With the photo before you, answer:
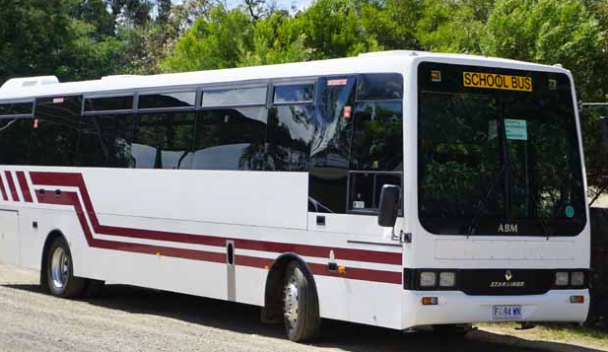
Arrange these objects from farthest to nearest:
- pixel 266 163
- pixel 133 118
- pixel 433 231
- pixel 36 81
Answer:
pixel 36 81 → pixel 133 118 → pixel 266 163 → pixel 433 231

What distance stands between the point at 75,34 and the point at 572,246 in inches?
995

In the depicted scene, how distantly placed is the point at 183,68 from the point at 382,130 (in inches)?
651

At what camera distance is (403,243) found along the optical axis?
1158 cm

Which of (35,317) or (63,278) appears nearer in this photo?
(35,317)

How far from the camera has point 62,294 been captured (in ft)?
59.6

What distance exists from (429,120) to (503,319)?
7.35 feet

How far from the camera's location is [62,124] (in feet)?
59.9

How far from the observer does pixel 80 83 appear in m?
18.2

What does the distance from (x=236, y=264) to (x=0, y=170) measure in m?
7.04

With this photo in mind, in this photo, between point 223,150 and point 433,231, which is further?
point 223,150

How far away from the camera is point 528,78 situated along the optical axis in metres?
12.6

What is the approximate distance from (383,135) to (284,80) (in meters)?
2.11

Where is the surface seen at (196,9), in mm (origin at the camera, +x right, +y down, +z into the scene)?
(-4843, -7509, 50767)

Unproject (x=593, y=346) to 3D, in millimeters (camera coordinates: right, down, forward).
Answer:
(3575, 2104, 13902)

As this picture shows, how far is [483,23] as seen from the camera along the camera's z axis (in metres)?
20.9

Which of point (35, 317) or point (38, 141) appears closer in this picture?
point (35, 317)

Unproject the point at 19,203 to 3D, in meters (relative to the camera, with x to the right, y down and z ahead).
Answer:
(-4.83, 0.47, 19.11)

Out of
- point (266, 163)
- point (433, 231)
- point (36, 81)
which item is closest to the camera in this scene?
point (433, 231)

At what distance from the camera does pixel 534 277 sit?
39.9ft

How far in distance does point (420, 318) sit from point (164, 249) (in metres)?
5.32

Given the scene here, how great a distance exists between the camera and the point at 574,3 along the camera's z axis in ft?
53.9

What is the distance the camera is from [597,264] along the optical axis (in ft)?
50.6
